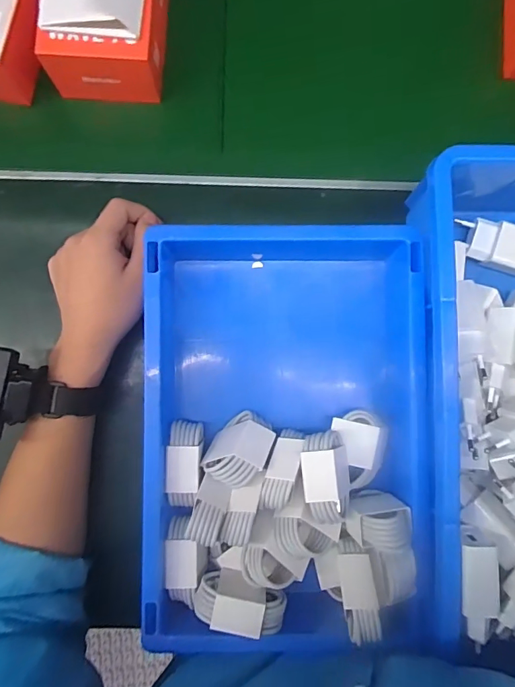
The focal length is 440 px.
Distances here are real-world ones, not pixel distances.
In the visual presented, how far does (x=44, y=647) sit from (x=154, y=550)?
0.283 feet

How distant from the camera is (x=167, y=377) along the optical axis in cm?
34.2

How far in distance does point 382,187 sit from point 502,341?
0.552 feet

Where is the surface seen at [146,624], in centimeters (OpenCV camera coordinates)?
(-7.9, 20.0, 31.4)

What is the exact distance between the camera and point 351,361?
0.39 metres

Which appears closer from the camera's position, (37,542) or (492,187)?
(37,542)

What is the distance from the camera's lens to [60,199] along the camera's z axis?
39.2 centimetres

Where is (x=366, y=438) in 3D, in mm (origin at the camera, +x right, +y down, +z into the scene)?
(88, 77, 357)

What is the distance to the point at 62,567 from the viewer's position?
336 millimetres

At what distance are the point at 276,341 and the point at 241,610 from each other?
8.12 inches

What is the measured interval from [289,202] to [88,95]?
0.681 feet

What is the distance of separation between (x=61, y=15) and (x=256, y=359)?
0.32 m

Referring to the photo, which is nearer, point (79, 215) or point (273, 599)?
point (273, 599)

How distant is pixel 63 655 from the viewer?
29.0 centimetres

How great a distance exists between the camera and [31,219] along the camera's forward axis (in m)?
0.39

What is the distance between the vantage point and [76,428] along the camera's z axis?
0.35 m

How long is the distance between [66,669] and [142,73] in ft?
1.46

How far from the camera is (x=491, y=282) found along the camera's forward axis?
1.280 feet

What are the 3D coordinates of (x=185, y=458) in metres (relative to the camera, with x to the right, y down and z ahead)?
(-0.055, 0.087, 0.334)

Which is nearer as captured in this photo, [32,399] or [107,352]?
[32,399]

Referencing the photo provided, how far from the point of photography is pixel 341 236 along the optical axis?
0.34m
